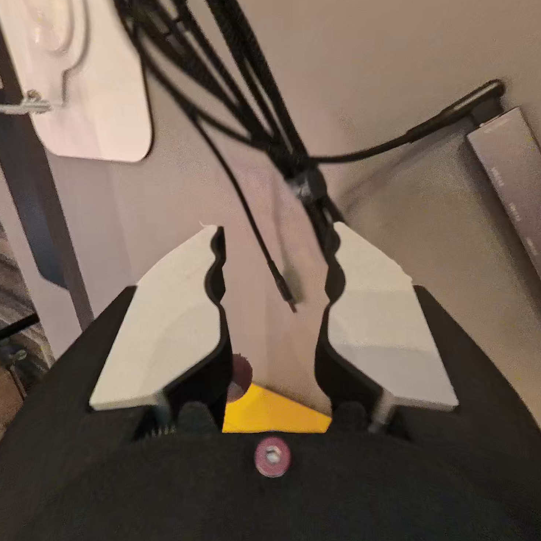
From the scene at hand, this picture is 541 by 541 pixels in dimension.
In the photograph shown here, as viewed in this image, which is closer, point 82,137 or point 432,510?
point 432,510

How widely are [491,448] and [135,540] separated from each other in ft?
0.196

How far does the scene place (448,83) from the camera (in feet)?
0.431

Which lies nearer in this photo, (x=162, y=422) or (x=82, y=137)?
(x=162, y=422)

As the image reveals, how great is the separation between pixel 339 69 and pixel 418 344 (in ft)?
0.483

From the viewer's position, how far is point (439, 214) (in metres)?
0.158

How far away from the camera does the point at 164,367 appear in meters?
0.069

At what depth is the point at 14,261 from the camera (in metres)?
2.346

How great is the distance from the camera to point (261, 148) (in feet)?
0.468

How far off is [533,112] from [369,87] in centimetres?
7.2

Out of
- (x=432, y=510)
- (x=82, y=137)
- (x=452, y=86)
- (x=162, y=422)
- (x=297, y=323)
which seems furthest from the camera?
(x=82, y=137)

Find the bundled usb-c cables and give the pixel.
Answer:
[227, 81]

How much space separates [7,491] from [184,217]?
22.2 cm

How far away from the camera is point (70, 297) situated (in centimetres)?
43.9

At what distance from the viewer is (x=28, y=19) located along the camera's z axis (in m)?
0.228

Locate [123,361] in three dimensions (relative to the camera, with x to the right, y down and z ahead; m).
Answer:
(-0.034, 0.021, 0.071)

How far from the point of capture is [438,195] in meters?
0.154

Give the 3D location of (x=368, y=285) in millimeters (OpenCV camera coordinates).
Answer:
(30, 4, 90)
